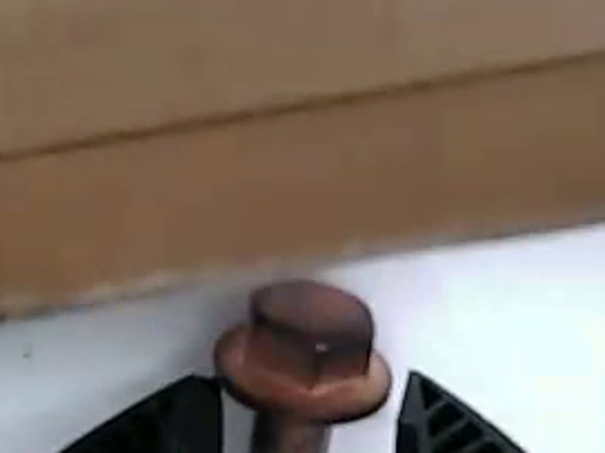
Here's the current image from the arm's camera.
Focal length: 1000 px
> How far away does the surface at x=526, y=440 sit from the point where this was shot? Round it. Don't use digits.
Thirteen centimetres.
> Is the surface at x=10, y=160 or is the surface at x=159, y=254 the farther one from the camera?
The surface at x=10, y=160.
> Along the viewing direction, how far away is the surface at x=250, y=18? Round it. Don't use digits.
Twelve centimetres.
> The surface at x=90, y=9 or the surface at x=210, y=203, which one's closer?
The surface at x=210, y=203.
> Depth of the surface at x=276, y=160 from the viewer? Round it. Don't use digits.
Ten centimetres.
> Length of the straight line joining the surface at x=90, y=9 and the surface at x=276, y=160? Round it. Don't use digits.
Three centimetres.
